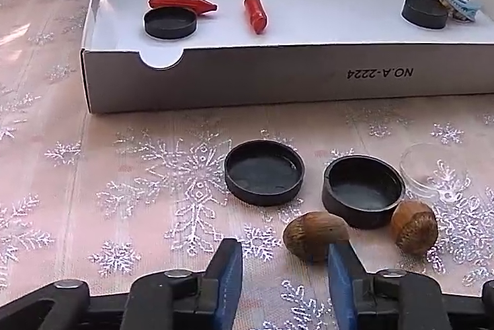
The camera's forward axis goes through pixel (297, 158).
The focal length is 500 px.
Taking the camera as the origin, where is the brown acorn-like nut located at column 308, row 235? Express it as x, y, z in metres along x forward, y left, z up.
(0.177, -0.007, -0.038)
